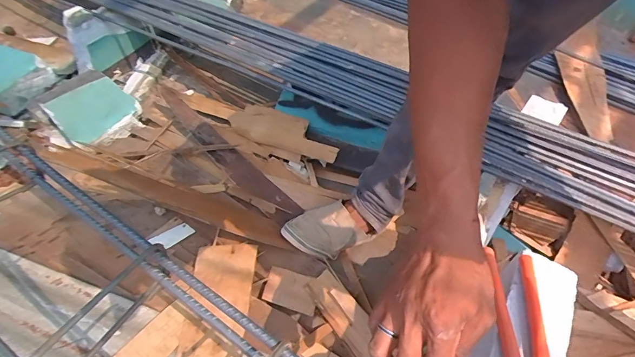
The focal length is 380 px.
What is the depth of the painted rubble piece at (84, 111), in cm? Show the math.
Opposite edges: (28, 107), (140, 109)
Actual span: about 29.1 cm
Span in pixels = sqrt((140 - 28)^2 + (109 - 107)^2) = 112 px
Depth = focal length * actual span / span in pixels = 380 * 29.1 / 112 = 98.7 cm
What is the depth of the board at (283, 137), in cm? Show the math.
Opposite edges: (227, 118), (339, 150)
Actual span: about 27.8 cm
Span in pixels = sqrt((339 - 227)^2 + (150 - 118)^2) = 116 px
Depth = focal length * actual span / span in pixels = 380 * 27.8 / 116 = 91.1 cm
